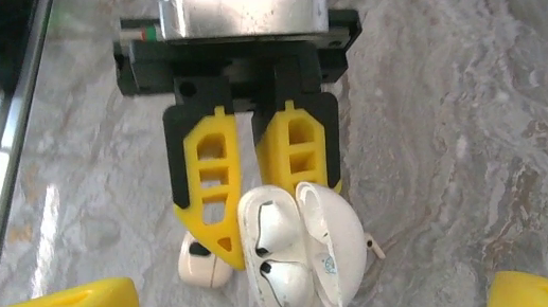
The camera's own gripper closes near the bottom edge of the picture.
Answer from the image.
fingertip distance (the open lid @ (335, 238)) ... 1.8 in.
